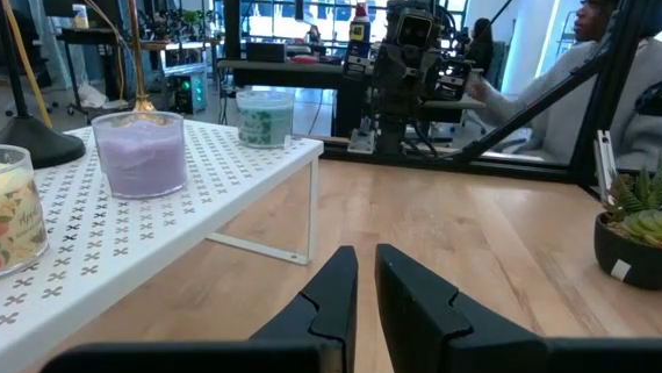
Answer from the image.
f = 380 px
what depth is the surface at <347, 243> at
The camera is 454 mm from the surface at <347, 243>.
Estimate, in the real 3D scene, the distance from the surface at <261, 321> to the surface at <525, 366>.
~312 mm
In this picture, how far from the camera is the surface at <261, 321>?
It's about 323 mm away.
For this image, is the surface at <525, 366> less than 80 mm away from the camera?
Yes
What's the camera's distance to the surface at <383, 123>?
Maybe 729 mm.
What is the Euclidean distance between the surface at <58, 202> and the surface at <490, 172>?
About 691 mm.
Which is the more distant of the surface at <565, 245> and the surface at <58, 202>?
It would be the surface at <565, 245>.
